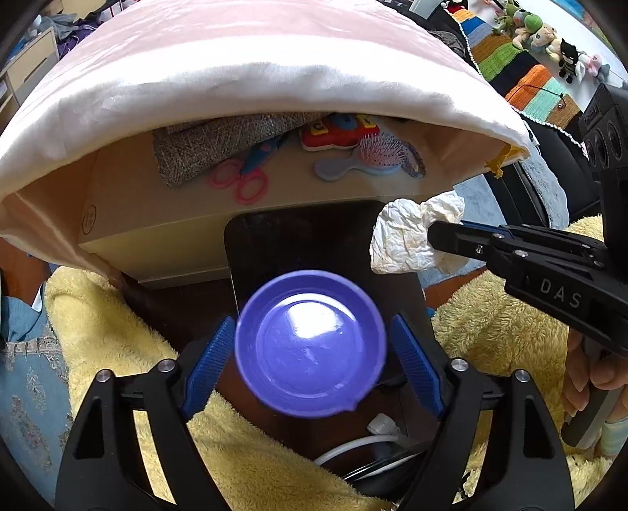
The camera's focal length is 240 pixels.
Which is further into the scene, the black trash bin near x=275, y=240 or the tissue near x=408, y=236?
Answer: black trash bin
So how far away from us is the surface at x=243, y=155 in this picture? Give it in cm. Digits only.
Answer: 24.1
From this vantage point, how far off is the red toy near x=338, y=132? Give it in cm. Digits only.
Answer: 26.3
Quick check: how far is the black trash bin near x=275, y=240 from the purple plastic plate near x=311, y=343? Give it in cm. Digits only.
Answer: 13.3
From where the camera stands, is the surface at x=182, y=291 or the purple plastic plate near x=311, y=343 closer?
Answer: purple plastic plate near x=311, y=343
